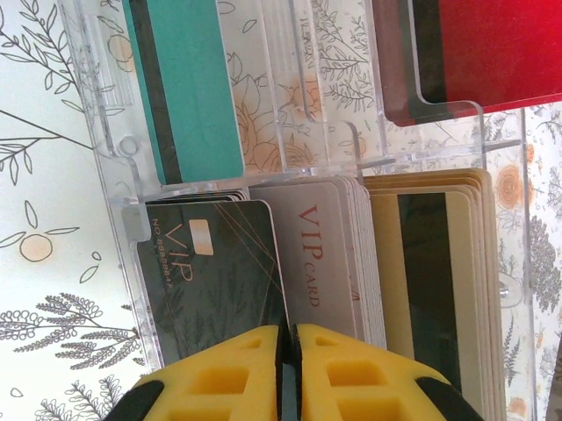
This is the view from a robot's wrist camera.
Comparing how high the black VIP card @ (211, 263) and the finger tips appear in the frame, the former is higher.
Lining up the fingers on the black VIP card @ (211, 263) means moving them 0.022 meters to the left and 0.015 meters up.
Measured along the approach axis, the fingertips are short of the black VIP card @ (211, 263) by 0.015 meters.
